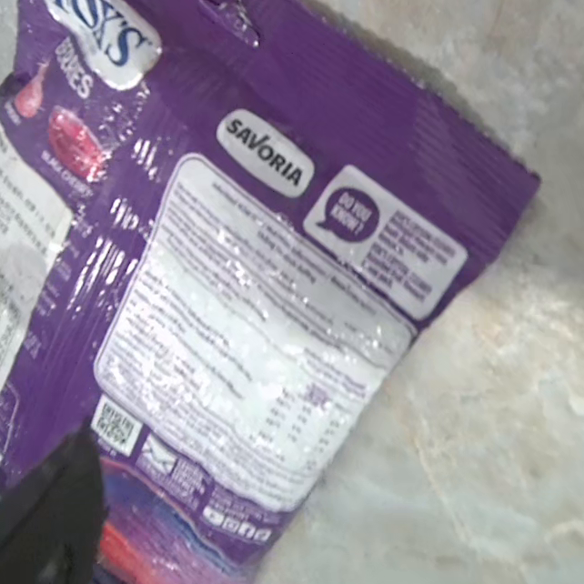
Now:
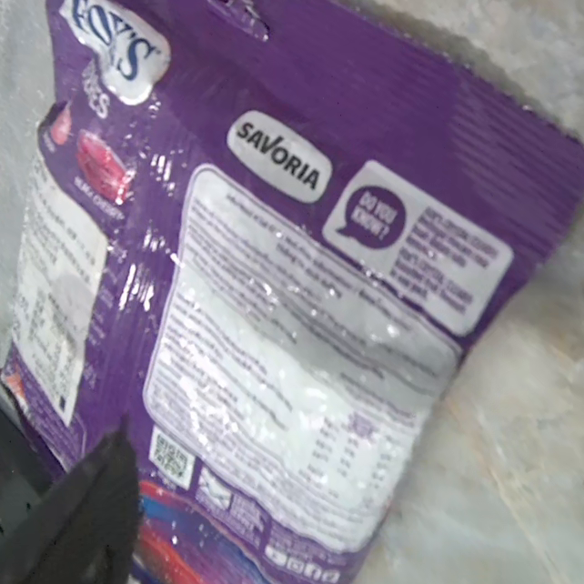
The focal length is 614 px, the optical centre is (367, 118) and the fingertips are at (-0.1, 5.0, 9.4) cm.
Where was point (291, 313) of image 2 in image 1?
[264, 293]
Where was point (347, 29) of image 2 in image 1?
[334, 47]
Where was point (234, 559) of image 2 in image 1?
[168, 521]
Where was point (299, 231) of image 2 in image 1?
[281, 221]
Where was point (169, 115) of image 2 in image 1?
[159, 104]
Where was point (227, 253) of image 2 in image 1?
[206, 236]
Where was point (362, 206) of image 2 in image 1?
[341, 205]
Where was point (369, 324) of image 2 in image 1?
[338, 306]
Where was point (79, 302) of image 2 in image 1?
[30, 273]
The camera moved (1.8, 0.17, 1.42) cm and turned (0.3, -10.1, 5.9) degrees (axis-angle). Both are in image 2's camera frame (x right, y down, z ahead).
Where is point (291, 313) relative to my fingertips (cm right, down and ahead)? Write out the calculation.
Match in image 1: (264, 293)
Lens distortion: small
Without the rotation = (264, 293) rotated by (-0.3, 10.1, -5.9) degrees = (391, 299)
Parallax in x = 391 − 291 = 100 px
Pixels from centre = 391 − 367 = 24 px
Depth = (focal length × move right − pixels from centre × move ahead) ÷ parallax = (614 × 1.8 − 24 × 1.42) ÷ 100 = (1105.2 − 34.08) ÷ 100 = 1071.12 ÷ 100 = 10.7 cm
Right of the camera ≈ -1.3 cm
Down from the camera ≈ 3.2 cm
From the fingertips = (right, down, depth) − fingertips = (-1.3, 3.2, 10.7) − (-0.1, 5.0, 9.4) = (-1.2, -1.8, 1.3) cm
Between the fingers? no
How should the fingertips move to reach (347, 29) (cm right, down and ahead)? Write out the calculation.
Match in image 1: (334, 47)
Lens distortion: small
Without the rotation = (334, 47) rotated by (-0.3, 10.1, -5.9) degrees = (435, 48)
Parallax in x = 435 − 347 = 88 px
Pixels from centre = 435 − 367 = 68 px
Depth = (focal length × move right − pixels from centre × move ahead) ÷ parallax = (614 × 1.8 − 68 × 1.42) ÷ 88 = (1105.2 − 96.56) ÷ 88 = 1008.64 ÷ 88 = 11.5 cm
Right of the camera = (x − centre x) × depth ÷ focal length = (347 − 367) × 11.5 ÷ 614 = -0.4 cm
Down from the camera = (y − centre y) × depth ÷ focal length = (29 − 118) × 11.5 ÷ 614 = -1.7 cm
From the fingertips = (right, down, depth) − fingertips = (-0.4, -1.7, 11.5) − (-0.1, 5.0, 9.4) = (-0.3, -6.7, 2.1) cm
Between the fingers? no
